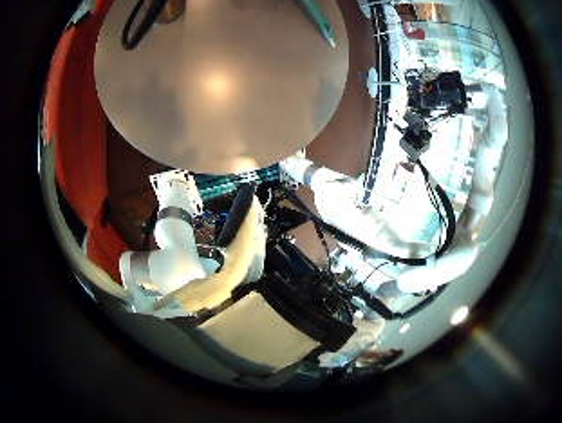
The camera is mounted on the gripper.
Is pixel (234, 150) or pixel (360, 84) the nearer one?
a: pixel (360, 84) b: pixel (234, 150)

b

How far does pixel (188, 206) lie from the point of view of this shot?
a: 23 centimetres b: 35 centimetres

b

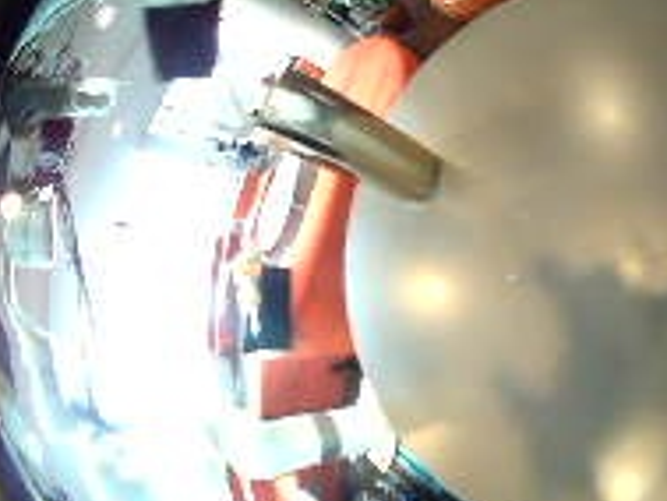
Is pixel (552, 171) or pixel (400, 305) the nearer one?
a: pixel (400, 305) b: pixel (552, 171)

b

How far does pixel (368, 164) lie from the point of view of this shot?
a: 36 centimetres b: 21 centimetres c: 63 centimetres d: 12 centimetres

a

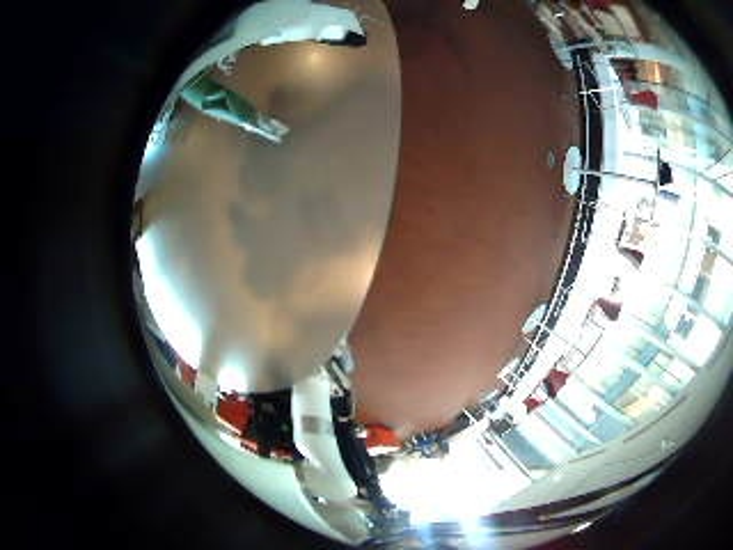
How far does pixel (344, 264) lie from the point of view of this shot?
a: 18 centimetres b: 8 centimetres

a

